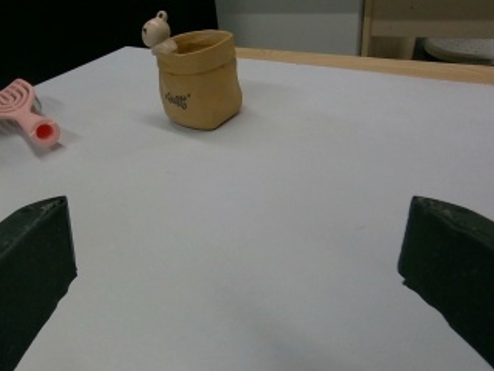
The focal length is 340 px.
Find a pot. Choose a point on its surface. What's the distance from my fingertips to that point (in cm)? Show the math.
Where the fingertips would meet: pixel (231, 204), depth ≈ 11.2 cm
Pot: pixel (199, 76), depth ≈ 29.9 cm
Ahead = object depth − fingertip depth = 29.9 − 11.2 = 18.7 cm
Right of the fingertips ≈ -1.3 cm
Down from the fingertips ≈ -10.3 cm
Distance = √(ahead² + right² + down²) = √(18.7² + (-1.3)² + (-10.3)²) = 21.4 cm
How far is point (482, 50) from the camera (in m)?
1.47
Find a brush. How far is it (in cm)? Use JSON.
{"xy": [17, 110], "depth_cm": 38.8}
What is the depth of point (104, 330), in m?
0.18
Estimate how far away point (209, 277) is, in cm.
19.2
